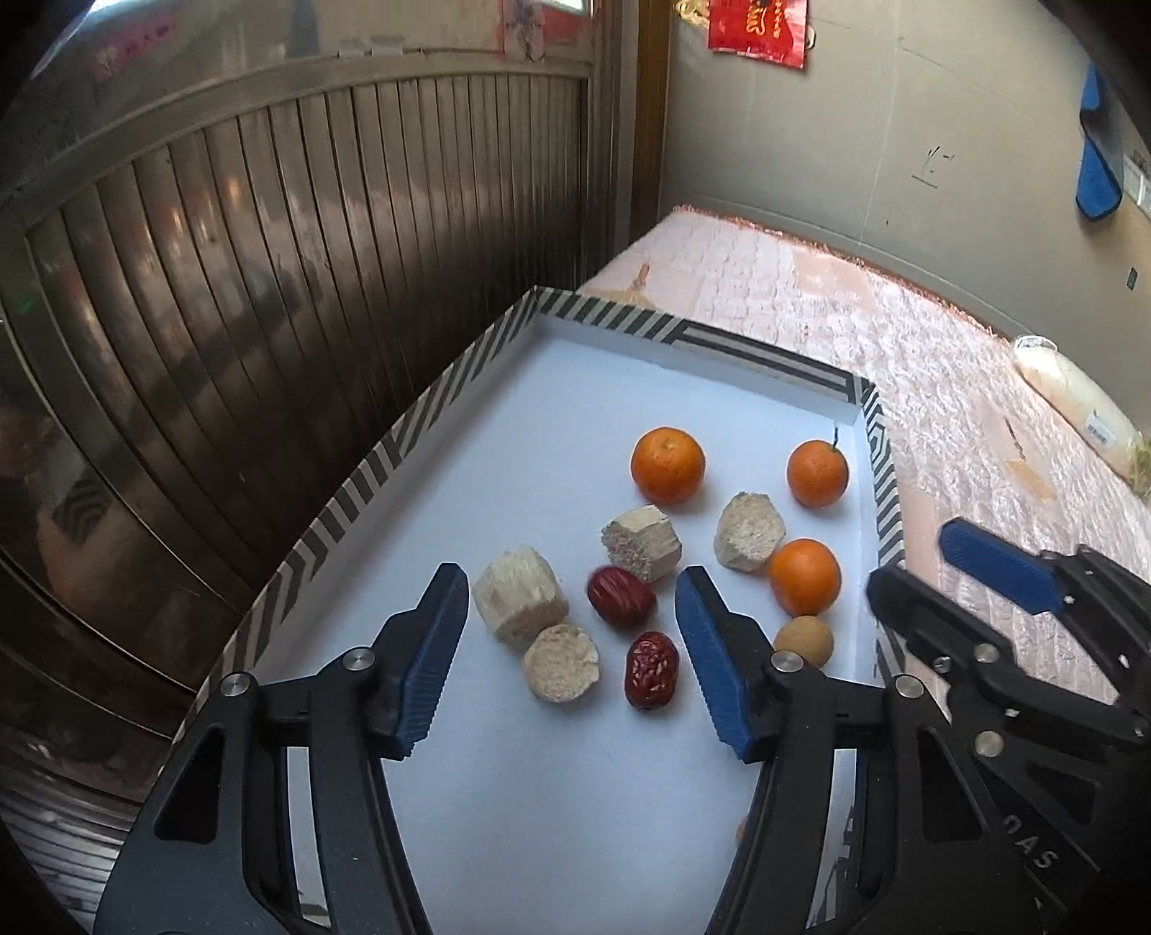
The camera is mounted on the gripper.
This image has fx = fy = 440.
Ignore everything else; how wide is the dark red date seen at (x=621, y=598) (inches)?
1.0 in

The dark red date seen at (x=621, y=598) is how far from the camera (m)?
0.154 m

